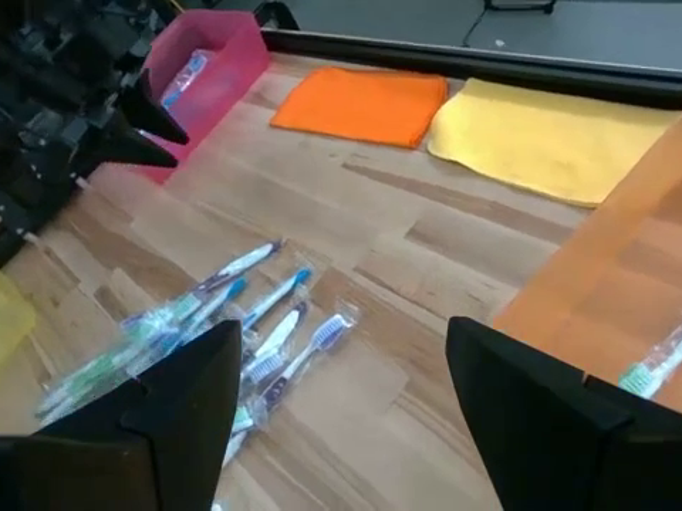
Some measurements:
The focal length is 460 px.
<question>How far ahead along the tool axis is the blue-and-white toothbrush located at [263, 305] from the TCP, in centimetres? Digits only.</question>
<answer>27.4</answer>
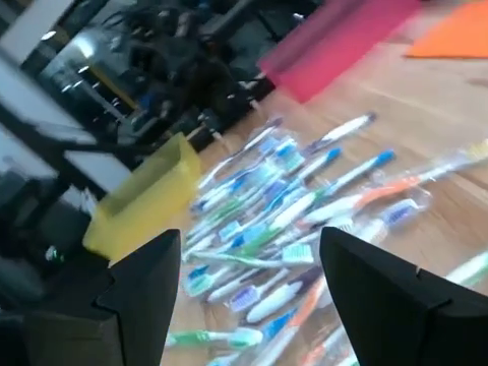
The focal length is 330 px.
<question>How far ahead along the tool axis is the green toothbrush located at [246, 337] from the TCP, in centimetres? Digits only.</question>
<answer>12.6</answer>
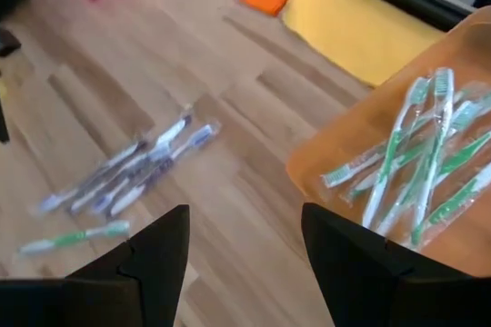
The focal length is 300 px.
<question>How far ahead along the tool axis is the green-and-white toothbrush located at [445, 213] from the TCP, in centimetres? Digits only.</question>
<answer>16.2</answer>
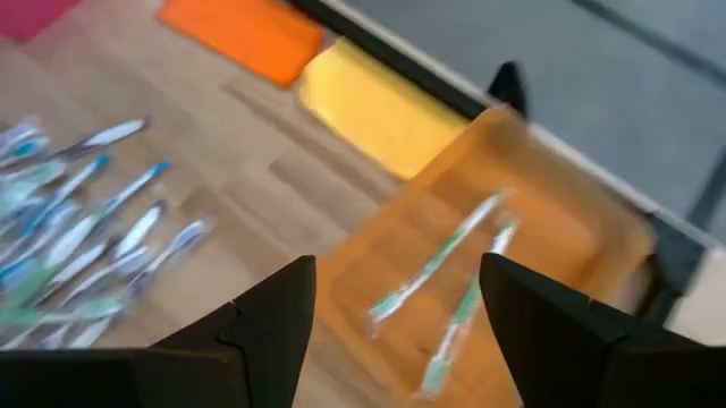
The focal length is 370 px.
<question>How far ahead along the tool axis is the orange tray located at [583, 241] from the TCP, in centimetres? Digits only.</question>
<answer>23.1</answer>
